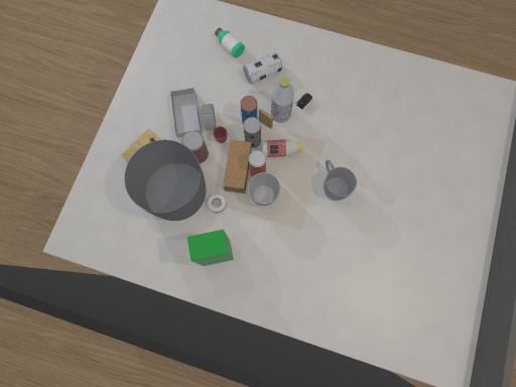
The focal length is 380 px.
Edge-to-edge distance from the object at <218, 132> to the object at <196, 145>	3.7 centimetres
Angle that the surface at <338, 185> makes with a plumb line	90°
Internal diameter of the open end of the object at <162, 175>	21.1 centimetres
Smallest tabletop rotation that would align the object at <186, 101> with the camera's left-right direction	81°
